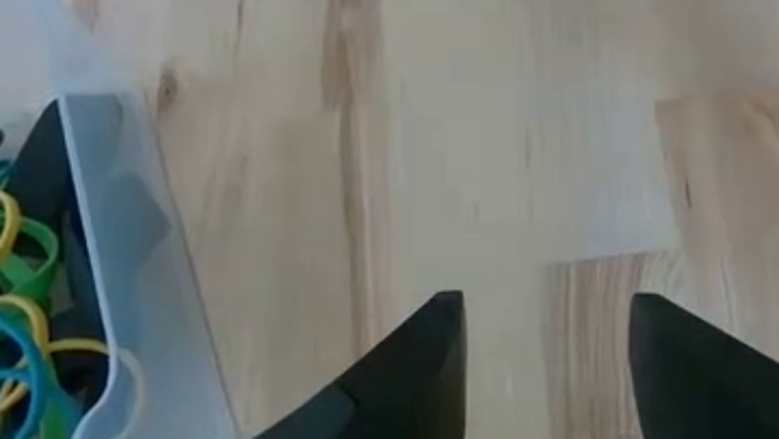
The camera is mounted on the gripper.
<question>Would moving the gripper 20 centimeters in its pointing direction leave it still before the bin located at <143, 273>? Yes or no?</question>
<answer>No.</answer>
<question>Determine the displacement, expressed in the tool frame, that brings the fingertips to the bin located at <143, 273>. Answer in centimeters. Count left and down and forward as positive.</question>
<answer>+12.6, +4.7, +11.5</answer>
